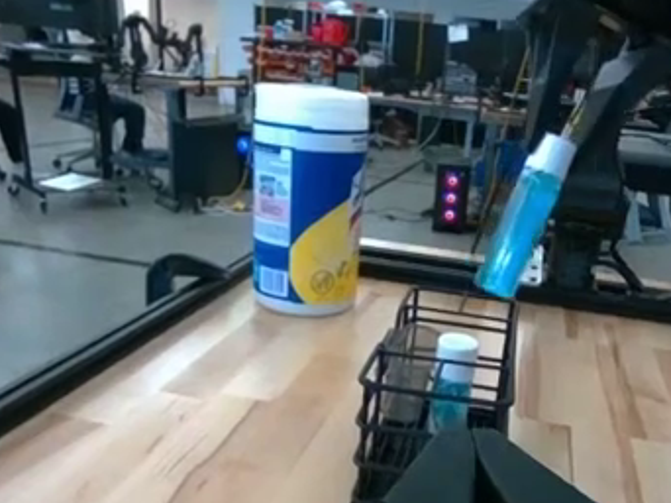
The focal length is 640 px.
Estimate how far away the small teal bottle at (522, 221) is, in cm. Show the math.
Actual size ≈ 8.6 cm
Edge pixels: (492, 294), (558, 136)
Size in the image = sqrt((558 - 492)^2 + (294 - 136)^2) = 171 px
Distance from the camera = focal length * actual size / size in the image = 640 * 8.6 / 171 = 32.2 cm
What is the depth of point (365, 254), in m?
0.787
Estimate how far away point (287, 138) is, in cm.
55.9
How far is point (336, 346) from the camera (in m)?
0.565
